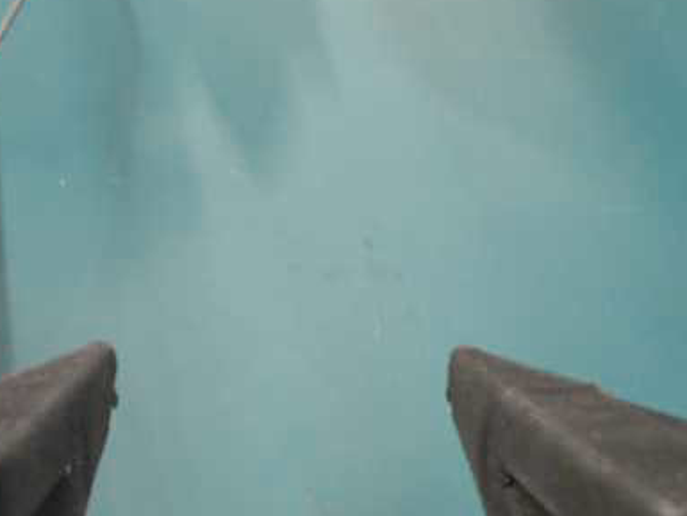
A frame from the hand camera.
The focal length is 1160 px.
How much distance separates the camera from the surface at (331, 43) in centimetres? 39.0 centimetres
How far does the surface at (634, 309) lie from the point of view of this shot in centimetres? 33.1 centimetres
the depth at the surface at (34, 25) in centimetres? 36.6 centimetres
